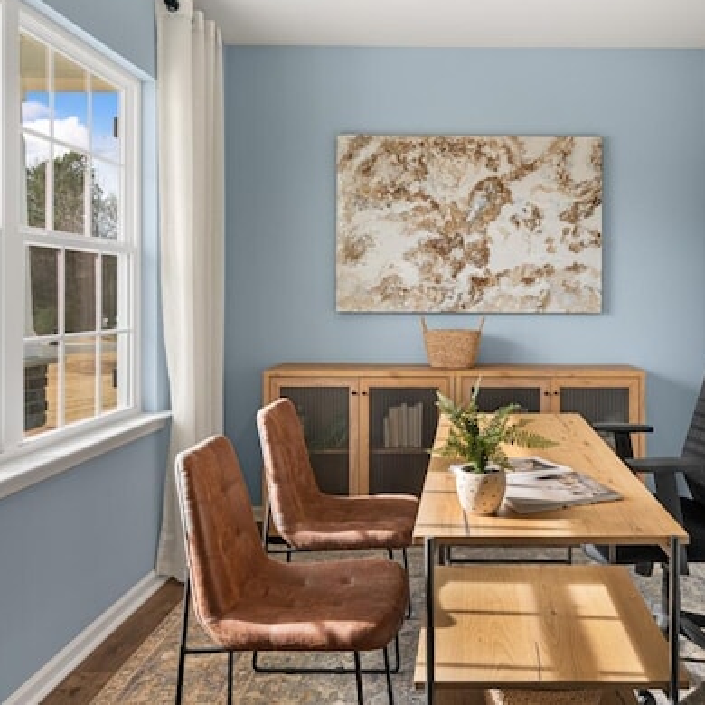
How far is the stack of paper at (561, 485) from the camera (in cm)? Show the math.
Edge pixels: (504, 497), (620, 497)
Real size ≈ 30.5 cm
Apparent size = 620 − 504 = 116 px
Focal length ≈ 750 px
Distance from the camera = focal length × real size ÷ apparent size = 750 × 30.5 ÷ 116 = 197.2 cm
